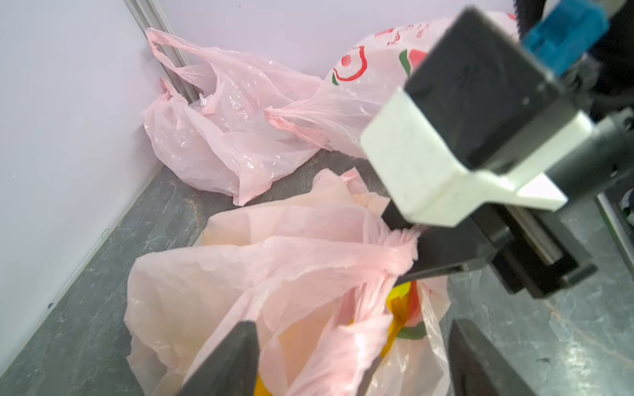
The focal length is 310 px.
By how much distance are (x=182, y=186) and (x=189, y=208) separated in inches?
2.35

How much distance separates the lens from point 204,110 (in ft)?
1.796

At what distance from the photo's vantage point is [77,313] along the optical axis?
0.456 m

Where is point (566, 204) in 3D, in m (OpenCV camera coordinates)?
(0.112, 0.003, 0.129)

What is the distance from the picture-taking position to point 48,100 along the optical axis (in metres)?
0.480

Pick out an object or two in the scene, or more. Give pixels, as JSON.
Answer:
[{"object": "pink bag", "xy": [284, 265]}]

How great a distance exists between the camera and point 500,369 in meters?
0.072

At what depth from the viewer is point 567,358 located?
0.917ft

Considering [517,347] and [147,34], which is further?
[147,34]

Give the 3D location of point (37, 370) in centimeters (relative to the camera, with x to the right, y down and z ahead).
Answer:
(-32.4, 18.6, 41.7)

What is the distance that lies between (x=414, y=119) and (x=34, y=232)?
1.887 feet

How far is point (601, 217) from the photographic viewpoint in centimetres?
34.4

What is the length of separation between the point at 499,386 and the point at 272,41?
645 mm

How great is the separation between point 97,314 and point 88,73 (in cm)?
35.3

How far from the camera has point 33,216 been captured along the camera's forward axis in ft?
1.551

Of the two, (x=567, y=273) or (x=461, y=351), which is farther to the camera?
(x=567, y=273)

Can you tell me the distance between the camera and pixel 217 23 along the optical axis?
0.604 meters

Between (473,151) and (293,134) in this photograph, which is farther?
(293,134)
